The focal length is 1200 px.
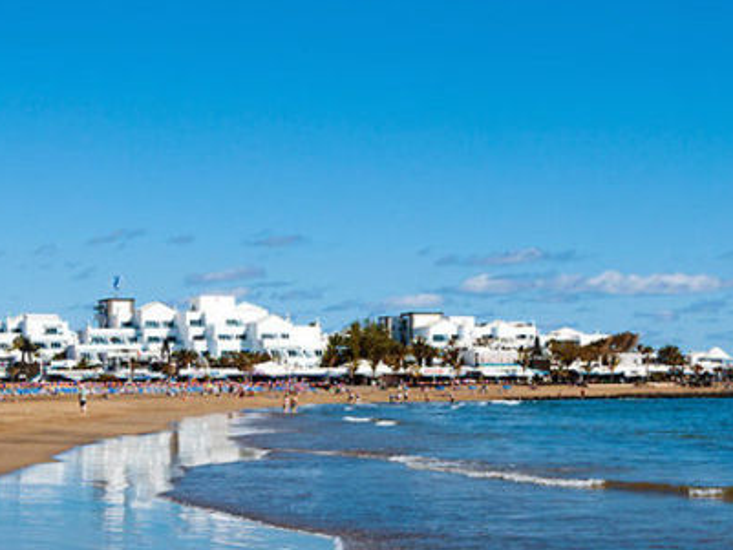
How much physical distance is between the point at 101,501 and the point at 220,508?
213 cm

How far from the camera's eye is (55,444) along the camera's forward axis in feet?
129

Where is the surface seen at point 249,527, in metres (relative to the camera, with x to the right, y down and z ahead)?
(-1.57, 3.39, 16.05)

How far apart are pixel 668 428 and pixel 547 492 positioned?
40467mm

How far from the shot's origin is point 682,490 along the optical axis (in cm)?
2180

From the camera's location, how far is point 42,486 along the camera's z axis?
22.4 meters

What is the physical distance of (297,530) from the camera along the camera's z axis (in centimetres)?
1577

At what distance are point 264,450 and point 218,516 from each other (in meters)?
18.9

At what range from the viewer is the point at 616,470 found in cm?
2797

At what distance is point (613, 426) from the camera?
62.2 m

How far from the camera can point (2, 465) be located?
94.0 ft

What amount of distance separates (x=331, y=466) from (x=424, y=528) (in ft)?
43.1

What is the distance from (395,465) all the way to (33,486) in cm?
1009

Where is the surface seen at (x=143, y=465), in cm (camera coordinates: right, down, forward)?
(-542, 465, 2946)

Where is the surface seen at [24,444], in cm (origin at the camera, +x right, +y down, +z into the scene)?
(-1074, 540, 3838)

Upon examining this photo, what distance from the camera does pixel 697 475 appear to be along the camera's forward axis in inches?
1019

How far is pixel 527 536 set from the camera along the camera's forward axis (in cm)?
1482
